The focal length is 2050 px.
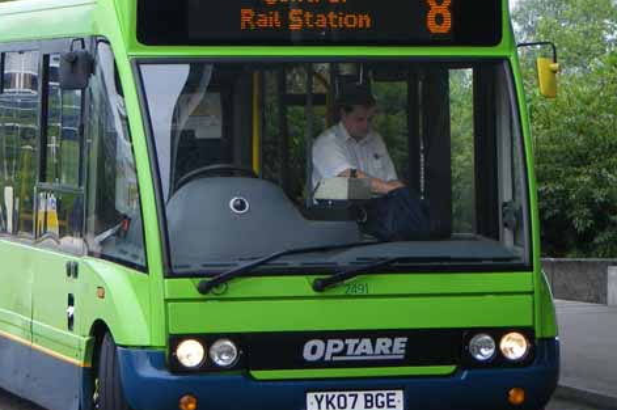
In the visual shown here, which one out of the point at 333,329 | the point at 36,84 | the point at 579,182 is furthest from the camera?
the point at 579,182

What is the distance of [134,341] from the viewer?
9904 millimetres

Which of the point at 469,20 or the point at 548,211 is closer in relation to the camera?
the point at 469,20

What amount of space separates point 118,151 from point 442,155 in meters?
1.66

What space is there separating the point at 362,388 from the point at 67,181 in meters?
2.28

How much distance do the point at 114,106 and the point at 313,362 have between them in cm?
166

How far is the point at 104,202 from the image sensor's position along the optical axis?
34.7 ft

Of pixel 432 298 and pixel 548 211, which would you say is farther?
pixel 548 211

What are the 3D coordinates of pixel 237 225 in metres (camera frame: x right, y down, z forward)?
(-0.35, 0.10, 10.00)

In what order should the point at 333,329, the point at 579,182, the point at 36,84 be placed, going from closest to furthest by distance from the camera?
the point at 333,329, the point at 36,84, the point at 579,182

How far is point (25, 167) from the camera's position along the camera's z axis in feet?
40.6

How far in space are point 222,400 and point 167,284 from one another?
0.62 metres

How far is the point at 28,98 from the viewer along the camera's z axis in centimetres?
1237

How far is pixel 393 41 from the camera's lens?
10.4m

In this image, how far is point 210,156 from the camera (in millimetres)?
10114

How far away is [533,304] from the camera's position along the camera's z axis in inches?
406

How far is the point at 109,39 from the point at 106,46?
0.07 meters

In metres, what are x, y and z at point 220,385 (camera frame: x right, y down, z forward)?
(-0.42, 0.87, 9.85)

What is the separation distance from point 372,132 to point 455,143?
48 centimetres

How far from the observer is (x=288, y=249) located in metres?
9.99

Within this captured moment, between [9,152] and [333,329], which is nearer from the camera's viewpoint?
[333,329]

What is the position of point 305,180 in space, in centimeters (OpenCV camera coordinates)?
(-1, -12, 1021)

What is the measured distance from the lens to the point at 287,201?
33.3ft
